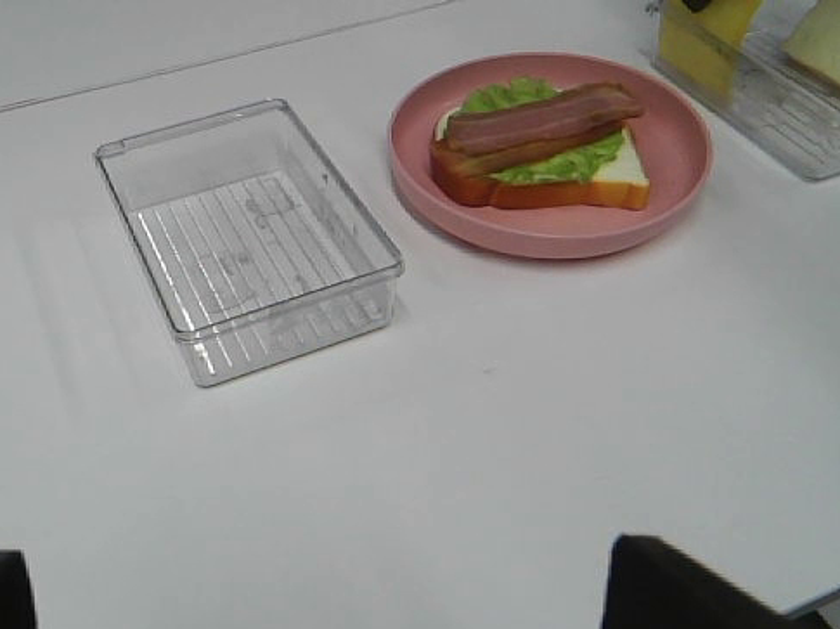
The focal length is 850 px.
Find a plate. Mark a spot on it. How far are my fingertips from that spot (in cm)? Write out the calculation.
Where the fingertips would meet: at (313, 602), depth: about 12.1 cm
Plate: at (672, 137), depth: about 58.3 cm
Forward = object depth - fingertip depth = 58.3 - 12.1 = 46.2 cm
Right of the fingertips: about 24.3 cm
Down from the fingertips: about -19.4 cm
Total distance = sqrt(forward^2 + right^2 + down^2) = sqrt(46.2^2 + 24.3^2 + (-19.4)^2) = 55.7 cm
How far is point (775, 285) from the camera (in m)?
0.512
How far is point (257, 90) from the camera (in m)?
0.680
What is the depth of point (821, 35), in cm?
63.8
